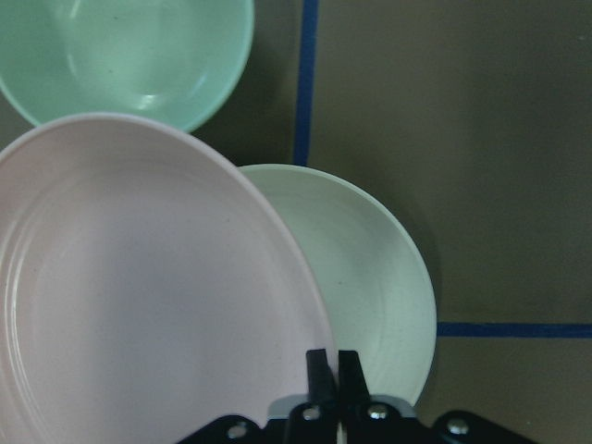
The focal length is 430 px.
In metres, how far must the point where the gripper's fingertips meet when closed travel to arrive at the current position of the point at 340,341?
0.125

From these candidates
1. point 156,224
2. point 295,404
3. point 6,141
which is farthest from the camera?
point 6,141

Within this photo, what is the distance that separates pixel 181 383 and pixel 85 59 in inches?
7.84

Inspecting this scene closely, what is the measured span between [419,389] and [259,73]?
222 millimetres

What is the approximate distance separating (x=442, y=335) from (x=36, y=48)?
0.303 meters

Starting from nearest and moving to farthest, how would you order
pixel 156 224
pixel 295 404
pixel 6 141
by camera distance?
pixel 295 404 → pixel 156 224 → pixel 6 141

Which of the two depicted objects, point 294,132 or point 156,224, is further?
point 294,132

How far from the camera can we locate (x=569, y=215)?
0.287 m

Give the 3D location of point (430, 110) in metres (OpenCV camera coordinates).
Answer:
(0.086, -0.074, 0.279)

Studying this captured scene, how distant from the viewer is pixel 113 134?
167 millimetres

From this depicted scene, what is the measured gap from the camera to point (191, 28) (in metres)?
0.261

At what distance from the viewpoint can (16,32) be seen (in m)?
0.229

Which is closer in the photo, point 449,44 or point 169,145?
point 169,145

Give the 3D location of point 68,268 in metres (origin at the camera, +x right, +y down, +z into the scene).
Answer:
(-0.108, 0.021, 0.202)

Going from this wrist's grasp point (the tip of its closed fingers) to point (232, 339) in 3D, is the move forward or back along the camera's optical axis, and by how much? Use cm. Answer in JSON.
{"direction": "forward", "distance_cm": 2.3}

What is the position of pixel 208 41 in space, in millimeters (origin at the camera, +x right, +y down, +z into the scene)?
(-53, -108, 254)

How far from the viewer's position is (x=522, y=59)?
27.8 cm

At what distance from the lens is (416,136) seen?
0.280 metres

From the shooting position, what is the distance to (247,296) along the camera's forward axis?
0.178 metres

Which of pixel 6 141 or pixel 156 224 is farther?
pixel 6 141

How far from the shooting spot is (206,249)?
0.590ft

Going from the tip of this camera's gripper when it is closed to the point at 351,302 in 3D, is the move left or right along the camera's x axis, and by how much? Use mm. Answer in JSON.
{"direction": "right", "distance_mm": 22}

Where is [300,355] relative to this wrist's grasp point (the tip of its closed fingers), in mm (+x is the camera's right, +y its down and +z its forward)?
(-12, -5, 11)

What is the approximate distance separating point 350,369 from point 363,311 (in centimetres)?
14.2

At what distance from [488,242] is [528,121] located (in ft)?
0.274

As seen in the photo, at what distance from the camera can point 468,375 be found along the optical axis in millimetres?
293

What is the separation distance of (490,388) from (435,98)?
19.9 cm
